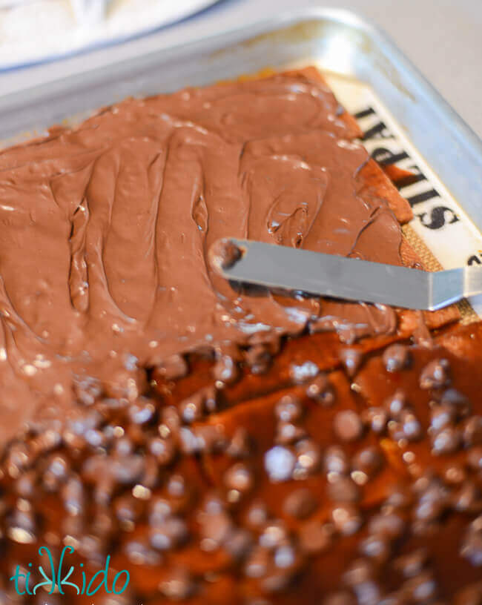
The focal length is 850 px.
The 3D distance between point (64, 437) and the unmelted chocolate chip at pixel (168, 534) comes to 3.8cm.
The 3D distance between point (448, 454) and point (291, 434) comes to 4.2cm.
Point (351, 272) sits 24.4cm from the camera.
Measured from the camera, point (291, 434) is 22.7cm away.
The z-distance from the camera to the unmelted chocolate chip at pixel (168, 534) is 21.3cm.
